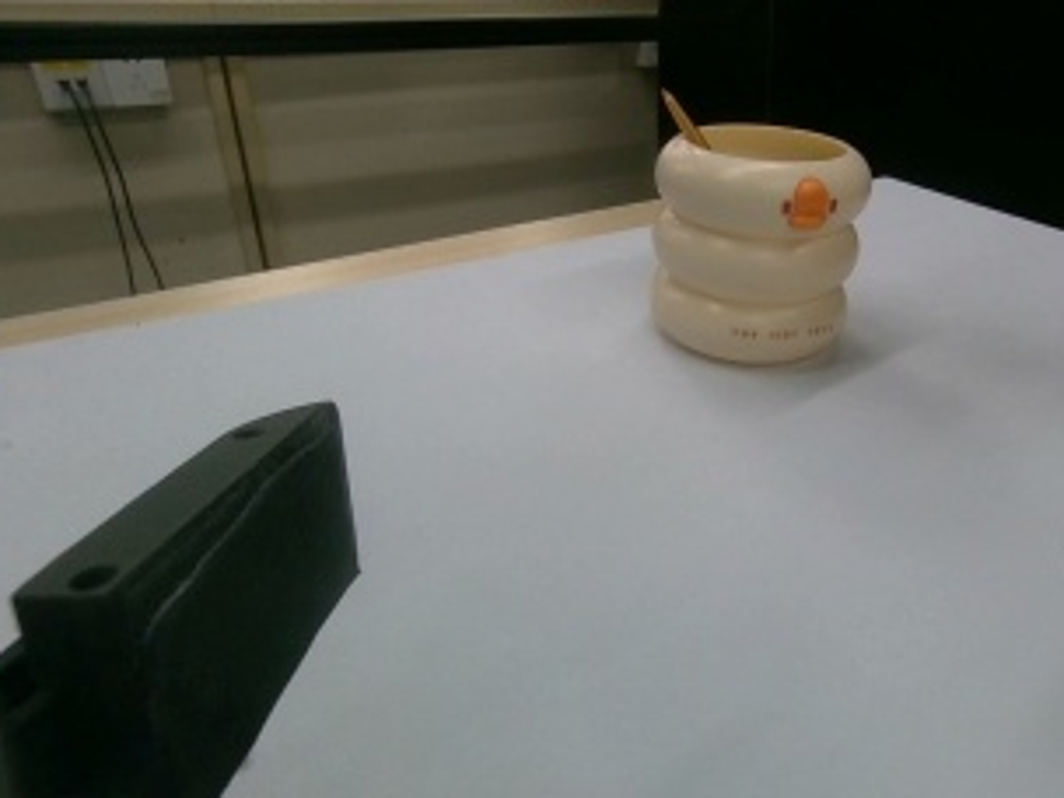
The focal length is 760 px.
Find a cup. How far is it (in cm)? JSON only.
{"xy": [764, 194], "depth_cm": 32.8}
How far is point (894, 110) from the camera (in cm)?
125.9
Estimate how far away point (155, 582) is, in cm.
6.0
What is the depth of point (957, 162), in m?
1.169
